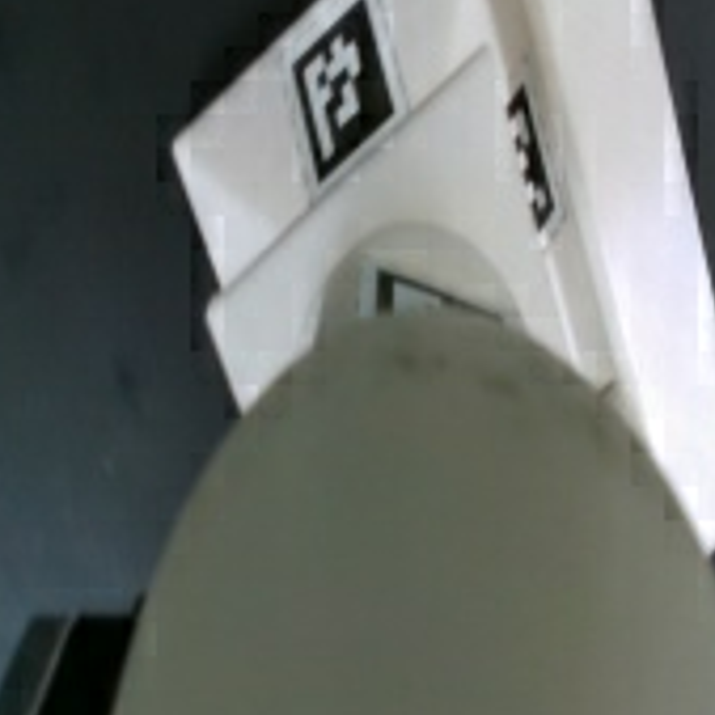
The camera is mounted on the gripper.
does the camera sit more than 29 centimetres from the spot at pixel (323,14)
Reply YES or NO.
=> NO
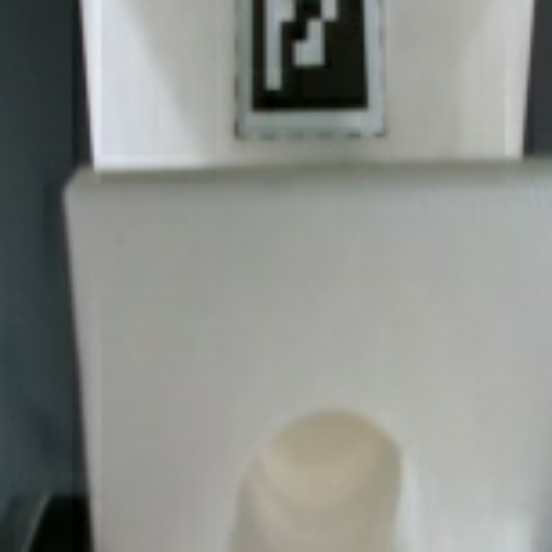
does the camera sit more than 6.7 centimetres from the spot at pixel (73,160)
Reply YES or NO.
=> YES
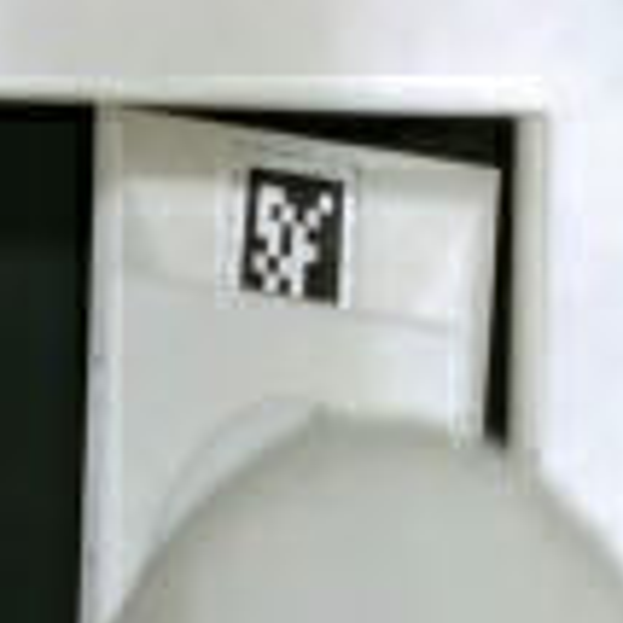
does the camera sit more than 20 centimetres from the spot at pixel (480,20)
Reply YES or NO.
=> NO
